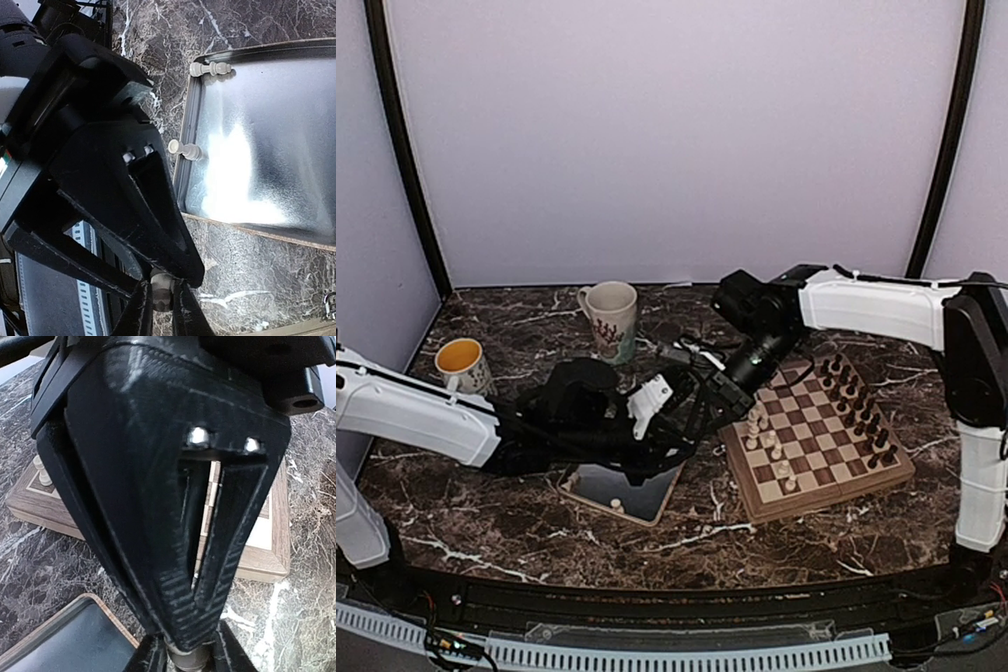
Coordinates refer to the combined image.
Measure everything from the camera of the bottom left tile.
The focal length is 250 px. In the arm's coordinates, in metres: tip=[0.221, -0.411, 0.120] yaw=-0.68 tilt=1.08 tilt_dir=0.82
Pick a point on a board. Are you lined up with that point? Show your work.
Board: pixel (276, 542)
Going straight down, the gripper lands at: (189, 631)
Gap right in the image ≈ 0.094 m
Gap up in the image ≈ 0.086 m
Image right, in the arm's axes = (cos(yaw), sin(yaw)) = (cos(-0.68), sin(-0.68)) = (0.778, -0.629)
Image up, in the arm's axes = (-sin(yaw), cos(yaw)) = (0.629, 0.778)
Move = gap right · image right + gap up · image up = 0.094 · (0.778, -0.629) + 0.086 · (0.629, 0.778) = (0.127, 0.008) m
New position = tip + move = (0.221, -0.411) + (0.127, 0.008) = (0.348, -0.403) m
Distance to move = √(0.127² + 0.008²) = 0.127 m
Lined up (within 0.02 m)? 0.127 ≥ 0.02, so no
